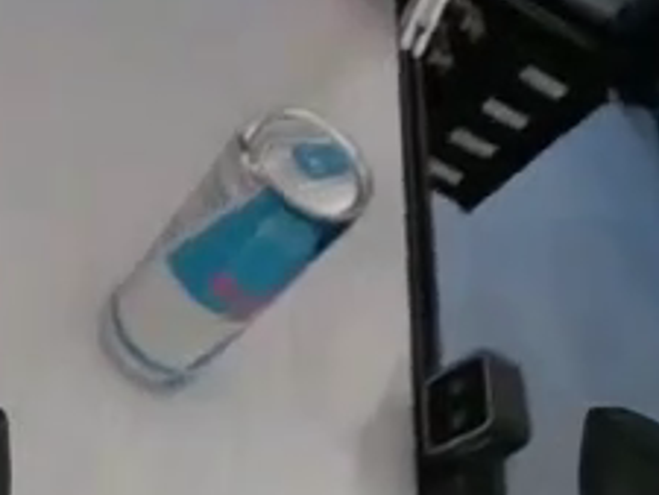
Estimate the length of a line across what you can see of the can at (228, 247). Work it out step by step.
True size: about 4.9 cm
Edge pixels: (184, 203), (277, 296)
Size in the image = sqrt((277 - 184)^2 + (296 - 203)^2) = 132 px
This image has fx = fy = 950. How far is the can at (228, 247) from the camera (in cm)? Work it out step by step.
Distance = focal length * true size / size in the image = 950 * 4.9 / 132 = 35.3 cm
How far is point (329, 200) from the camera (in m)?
0.329
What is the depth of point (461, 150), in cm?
89.1
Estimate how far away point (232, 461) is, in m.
0.424
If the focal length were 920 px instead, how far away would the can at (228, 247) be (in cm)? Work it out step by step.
Distance = focal length * true size / size in the image = 920 * 4.9 / 132 = 34.2 cm
